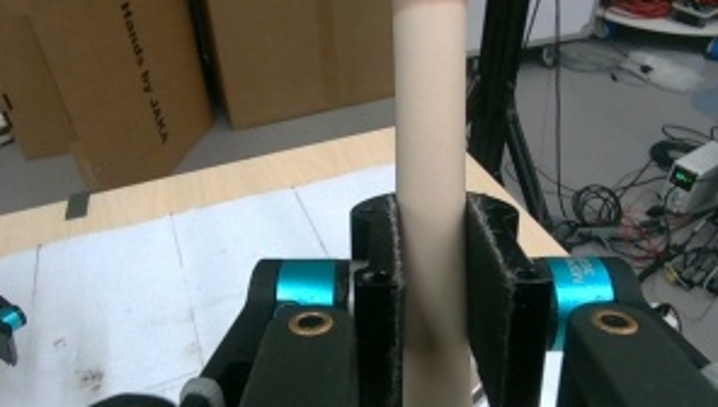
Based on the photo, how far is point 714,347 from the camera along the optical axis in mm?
1177

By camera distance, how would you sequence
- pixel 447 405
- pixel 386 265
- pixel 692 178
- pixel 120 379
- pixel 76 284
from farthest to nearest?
pixel 692 178 > pixel 76 284 > pixel 120 379 > pixel 447 405 > pixel 386 265

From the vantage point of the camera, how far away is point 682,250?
1367mm

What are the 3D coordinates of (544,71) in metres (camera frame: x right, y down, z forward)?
(0.828, -0.589, 2.339)

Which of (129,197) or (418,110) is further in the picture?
(129,197)

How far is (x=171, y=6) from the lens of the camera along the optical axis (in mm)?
1610

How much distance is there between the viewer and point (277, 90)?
74.26 inches

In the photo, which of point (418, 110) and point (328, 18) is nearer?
point (418, 110)

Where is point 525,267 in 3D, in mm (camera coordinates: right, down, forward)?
(24, 9, 77)

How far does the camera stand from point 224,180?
620 millimetres

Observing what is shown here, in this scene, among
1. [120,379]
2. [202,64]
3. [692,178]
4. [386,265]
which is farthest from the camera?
[202,64]

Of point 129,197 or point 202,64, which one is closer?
point 129,197

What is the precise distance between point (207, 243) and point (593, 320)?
475 millimetres

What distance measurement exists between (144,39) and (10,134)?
70.6cm

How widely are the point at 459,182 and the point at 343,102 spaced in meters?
1.968

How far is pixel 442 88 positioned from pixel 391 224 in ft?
0.083

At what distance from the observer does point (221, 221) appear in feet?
1.749

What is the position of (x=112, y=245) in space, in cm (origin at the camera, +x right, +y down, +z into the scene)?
(-23.5, 4.1, 50.9)

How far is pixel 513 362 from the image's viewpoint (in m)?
0.077

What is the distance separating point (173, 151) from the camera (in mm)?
1690

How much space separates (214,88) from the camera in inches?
78.08

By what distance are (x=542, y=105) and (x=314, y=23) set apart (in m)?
0.955

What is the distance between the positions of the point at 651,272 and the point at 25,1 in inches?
61.70
